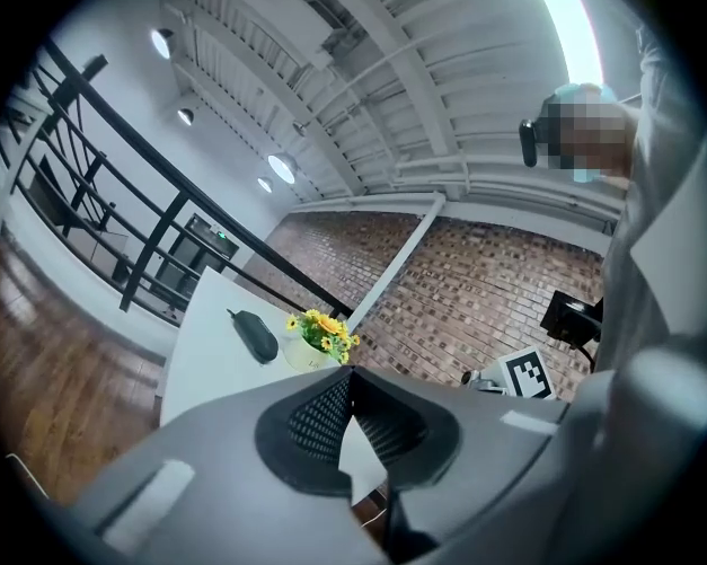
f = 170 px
Estimate the camera's range to pixel (x=390, y=218). [cm] No need to be exact.

Around 219 cm.

Estimate the camera's range to pixel (x=352, y=296). [cm] No need to be exact.

Around 182 cm.

Estimate the camera's range to pixel (x=307, y=195). [cm] No need to be exact.

Around 456 cm.

Estimate the camera's range to pixel (x=310, y=276). [cm] No need to be exact.

Around 249 cm.

Estimate the camera's range to pixel (x=378, y=263). [cm] No need to be exact.

Around 187 cm.

Estimate the camera's range to pixel (x=279, y=173). [cm] No need to be exact.

Around 218 cm.

How far from the camera would you say pixel (x=294, y=157) is? [cm] No need to be exact.

Around 349 cm.

